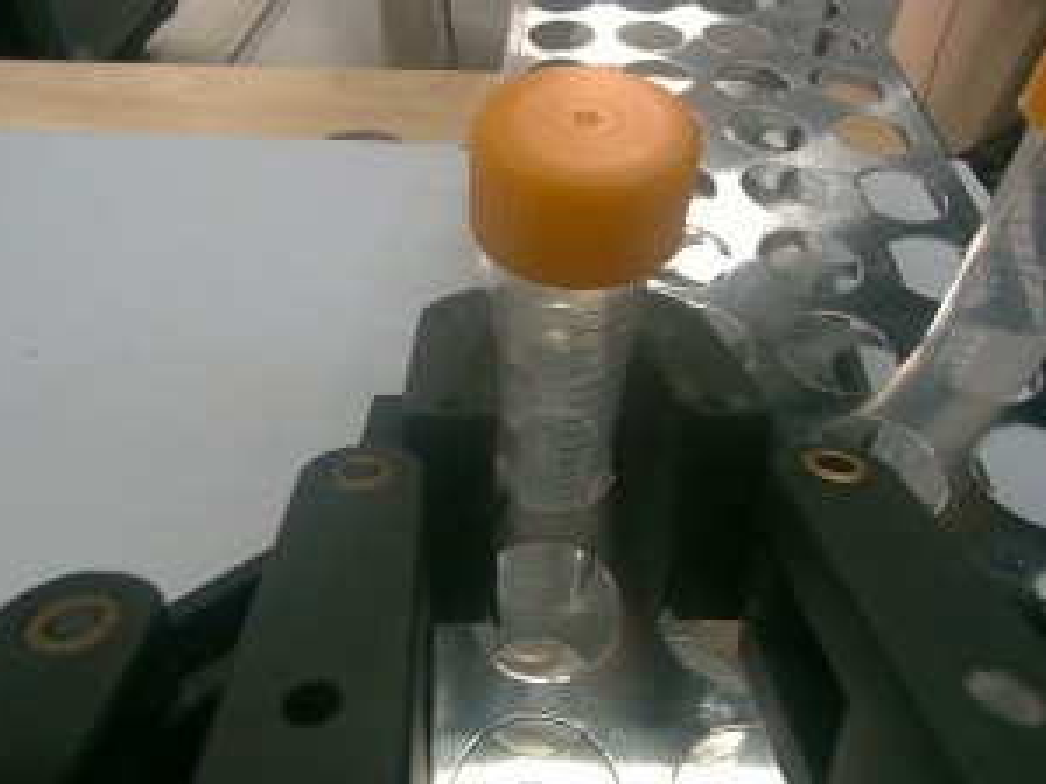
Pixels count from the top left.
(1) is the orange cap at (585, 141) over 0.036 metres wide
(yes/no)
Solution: no
